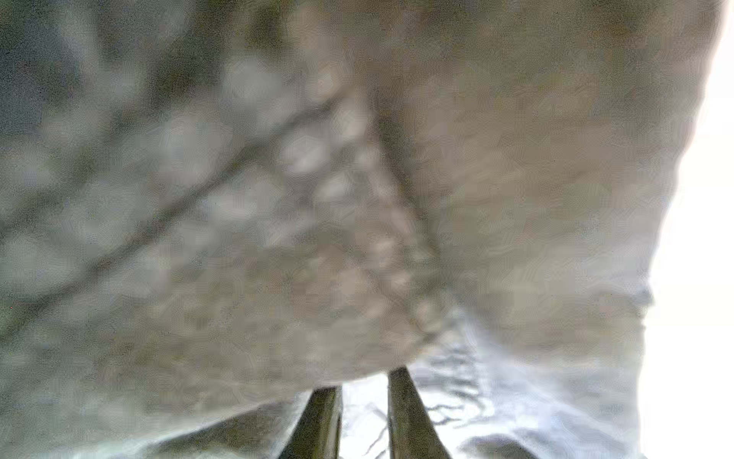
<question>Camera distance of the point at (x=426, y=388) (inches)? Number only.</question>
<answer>4.6</answer>
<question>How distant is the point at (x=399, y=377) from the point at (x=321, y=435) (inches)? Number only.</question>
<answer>1.2</answer>
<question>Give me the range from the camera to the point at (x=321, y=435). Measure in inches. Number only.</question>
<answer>2.4</answer>
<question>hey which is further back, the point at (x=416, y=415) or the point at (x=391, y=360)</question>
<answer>point at (x=391, y=360)</answer>
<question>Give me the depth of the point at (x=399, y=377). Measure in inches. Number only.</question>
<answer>3.2</answer>
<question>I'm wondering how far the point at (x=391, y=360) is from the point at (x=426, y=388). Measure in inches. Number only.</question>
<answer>1.2</answer>
